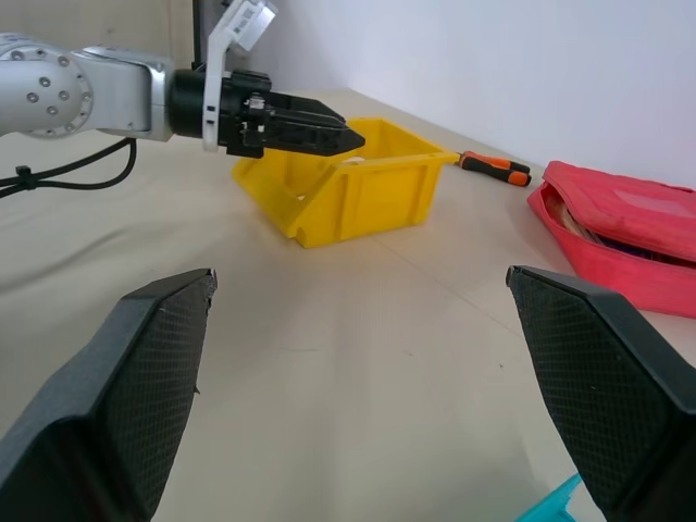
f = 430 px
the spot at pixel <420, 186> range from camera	43.4 cm.
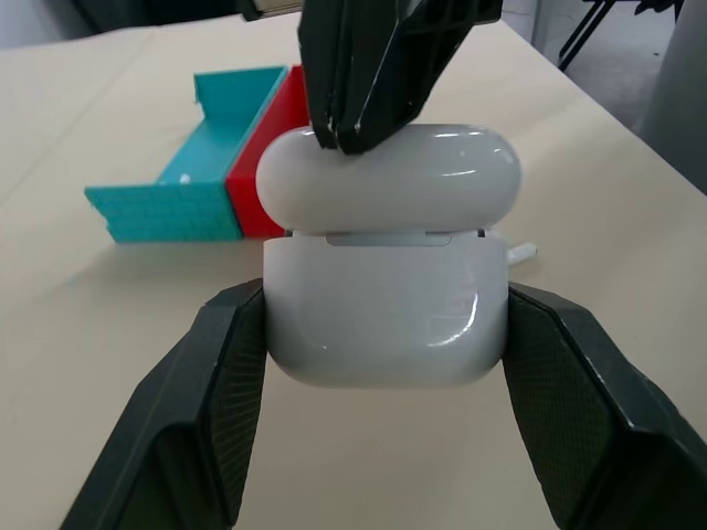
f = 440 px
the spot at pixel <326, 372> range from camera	8.6 cm.
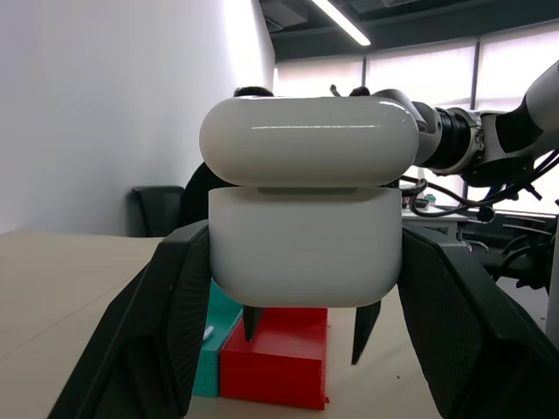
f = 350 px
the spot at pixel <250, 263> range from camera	8.7 cm.
